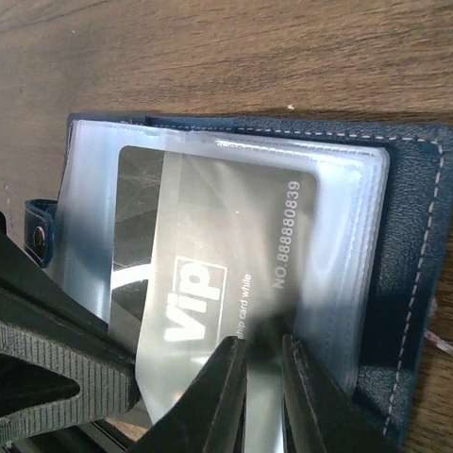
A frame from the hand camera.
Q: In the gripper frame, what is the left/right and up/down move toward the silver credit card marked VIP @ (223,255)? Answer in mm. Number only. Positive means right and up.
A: [-11, 22]
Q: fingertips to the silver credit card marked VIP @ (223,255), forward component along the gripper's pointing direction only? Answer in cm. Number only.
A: 1.5
